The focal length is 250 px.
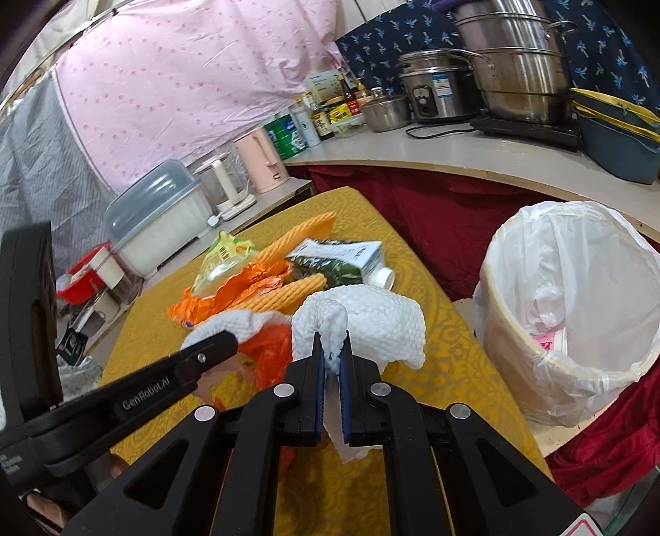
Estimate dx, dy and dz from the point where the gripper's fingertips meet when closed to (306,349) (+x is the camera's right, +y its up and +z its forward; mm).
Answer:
(-14, -1, -3)

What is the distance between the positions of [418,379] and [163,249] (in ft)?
2.875

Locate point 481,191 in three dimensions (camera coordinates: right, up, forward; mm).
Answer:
(283, 163, 405)

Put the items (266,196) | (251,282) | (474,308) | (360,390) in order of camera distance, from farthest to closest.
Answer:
(266,196) → (474,308) → (251,282) → (360,390)

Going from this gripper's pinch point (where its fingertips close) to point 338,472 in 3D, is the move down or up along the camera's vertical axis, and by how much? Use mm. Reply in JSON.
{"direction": "down", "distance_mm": 110}

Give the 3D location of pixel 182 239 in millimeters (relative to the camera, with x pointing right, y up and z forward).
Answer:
(-519, 132, 776)

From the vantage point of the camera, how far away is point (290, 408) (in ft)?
0.244

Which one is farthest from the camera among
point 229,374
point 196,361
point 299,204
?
point 299,204

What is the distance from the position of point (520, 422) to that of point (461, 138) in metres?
0.600

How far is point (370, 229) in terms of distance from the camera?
38.5 centimetres

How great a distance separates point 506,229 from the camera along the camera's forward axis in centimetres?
24.6

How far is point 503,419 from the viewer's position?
0.431 ft

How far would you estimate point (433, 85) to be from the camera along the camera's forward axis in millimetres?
556

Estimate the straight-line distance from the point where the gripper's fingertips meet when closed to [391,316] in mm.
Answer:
35

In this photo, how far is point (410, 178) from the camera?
61.7cm

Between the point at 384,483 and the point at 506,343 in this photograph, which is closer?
the point at 384,483

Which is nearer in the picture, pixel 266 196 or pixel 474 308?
pixel 474 308

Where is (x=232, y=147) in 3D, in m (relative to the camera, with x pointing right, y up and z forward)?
(-0.429, 0.556, 0.940)

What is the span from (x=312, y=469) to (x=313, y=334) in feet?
0.419

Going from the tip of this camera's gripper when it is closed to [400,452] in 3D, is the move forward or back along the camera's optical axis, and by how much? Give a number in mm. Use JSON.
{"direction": "back", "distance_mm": 77}

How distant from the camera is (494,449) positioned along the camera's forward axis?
0.156 feet

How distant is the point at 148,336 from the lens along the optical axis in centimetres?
41.0

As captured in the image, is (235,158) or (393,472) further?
(235,158)

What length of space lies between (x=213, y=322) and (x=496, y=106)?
67.5 centimetres

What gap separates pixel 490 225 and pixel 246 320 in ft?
1.815

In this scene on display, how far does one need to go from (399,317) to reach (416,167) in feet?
1.426

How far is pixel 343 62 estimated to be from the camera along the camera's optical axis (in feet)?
3.295
